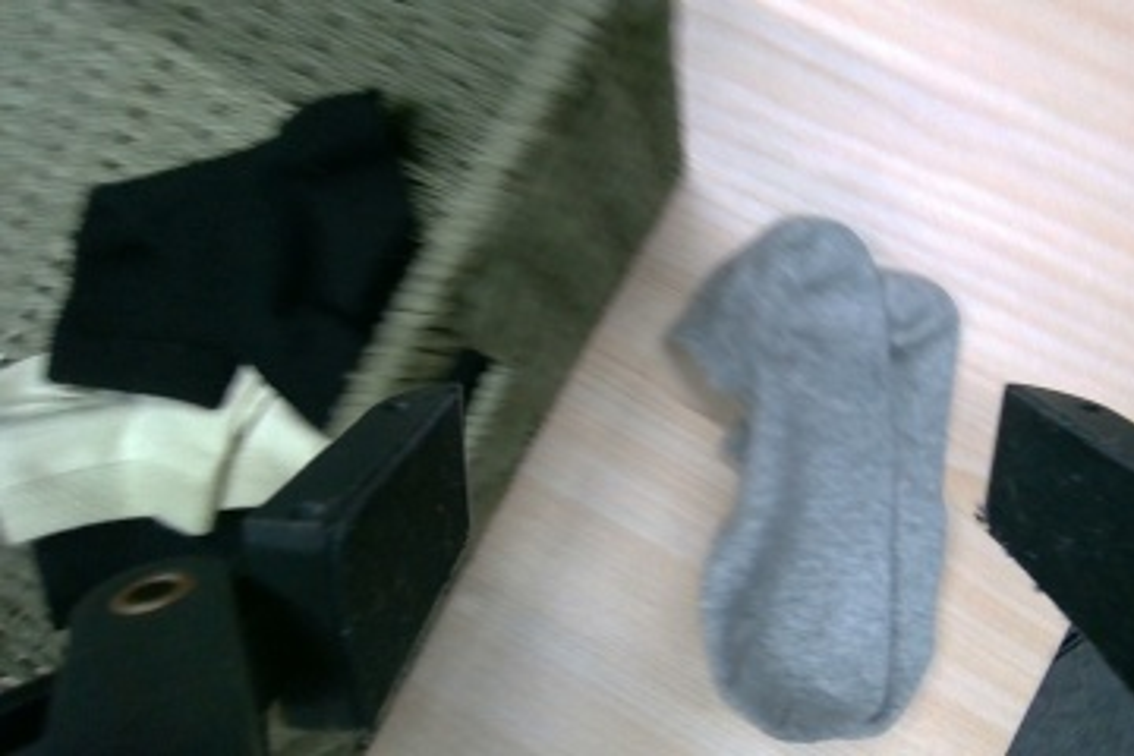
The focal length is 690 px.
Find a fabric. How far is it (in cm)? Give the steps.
Position in the image: (244, 250)
Edge pixels: (87, 217), (401, 268)
Span in the image = √((401 - 87)² + (268 - 217)²) = 318 px
Physical span ≈ 10.2 cm
Depth = focal length × physical span / span in the image = 690 × 10.2 / 318 = 22.1 cm
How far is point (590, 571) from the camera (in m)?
0.232
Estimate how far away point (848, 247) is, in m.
0.215
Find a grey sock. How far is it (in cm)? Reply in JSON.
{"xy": [817, 338], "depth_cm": 21.6}
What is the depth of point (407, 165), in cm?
23.7
